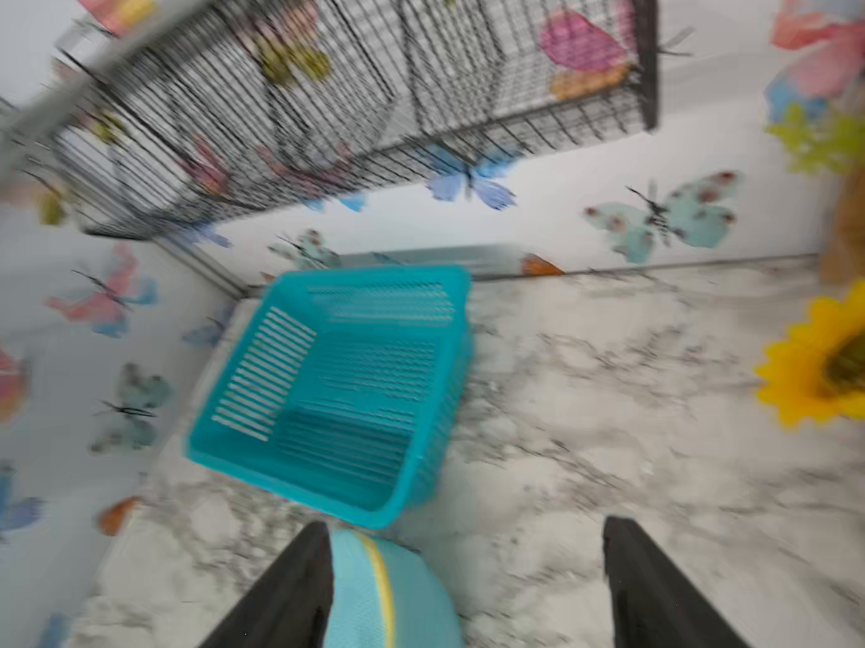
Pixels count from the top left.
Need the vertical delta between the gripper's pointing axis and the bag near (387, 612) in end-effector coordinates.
Estimate: 8.9 in down.
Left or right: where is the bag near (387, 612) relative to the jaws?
I'd say left.
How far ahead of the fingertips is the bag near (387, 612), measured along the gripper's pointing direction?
Something like 4.5 in.
